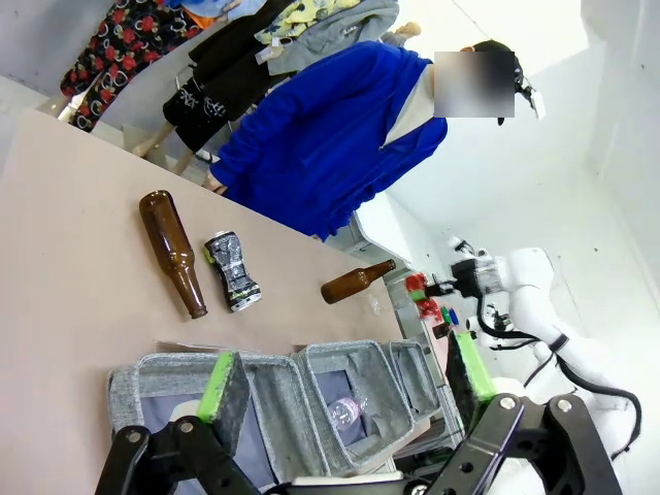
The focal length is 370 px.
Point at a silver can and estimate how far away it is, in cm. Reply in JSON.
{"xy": [233, 271], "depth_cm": 60.0}
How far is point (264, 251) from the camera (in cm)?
78.1
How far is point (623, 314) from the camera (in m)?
2.357
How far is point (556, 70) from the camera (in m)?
1.802
